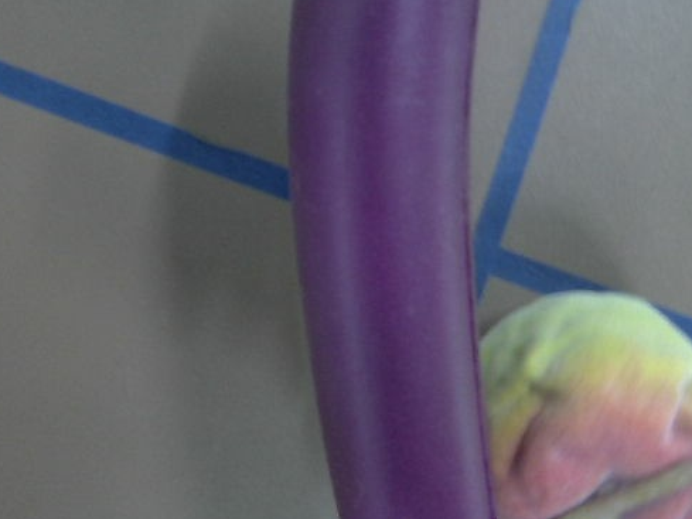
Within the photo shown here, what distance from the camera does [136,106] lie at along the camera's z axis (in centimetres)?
20.8

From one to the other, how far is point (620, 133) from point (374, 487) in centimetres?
14.5

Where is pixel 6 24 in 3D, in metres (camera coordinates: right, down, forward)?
(-0.103, -0.071, 0.206)

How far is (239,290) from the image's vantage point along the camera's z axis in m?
0.211

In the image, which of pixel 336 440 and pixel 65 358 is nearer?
pixel 336 440

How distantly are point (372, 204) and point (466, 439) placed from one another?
0.051m

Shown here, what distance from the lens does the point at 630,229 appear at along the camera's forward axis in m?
0.212

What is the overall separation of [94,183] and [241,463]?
100mm

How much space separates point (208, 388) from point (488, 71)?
136 millimetres

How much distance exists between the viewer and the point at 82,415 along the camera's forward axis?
0.215 m

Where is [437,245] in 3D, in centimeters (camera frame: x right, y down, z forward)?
(1.7, -0.3, 12.2)

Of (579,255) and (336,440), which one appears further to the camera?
(579,255)

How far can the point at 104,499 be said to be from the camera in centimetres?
21.7

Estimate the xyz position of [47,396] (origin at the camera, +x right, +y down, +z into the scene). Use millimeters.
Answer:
(-95, 44, 214)

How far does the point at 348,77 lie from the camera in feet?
0.389

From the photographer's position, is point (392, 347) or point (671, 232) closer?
point (392, 347)

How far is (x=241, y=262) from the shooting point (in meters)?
0.211

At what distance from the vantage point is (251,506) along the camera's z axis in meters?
0.217

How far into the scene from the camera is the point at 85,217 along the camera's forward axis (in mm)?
210

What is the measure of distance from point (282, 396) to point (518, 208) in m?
0.098

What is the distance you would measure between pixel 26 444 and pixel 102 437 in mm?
24
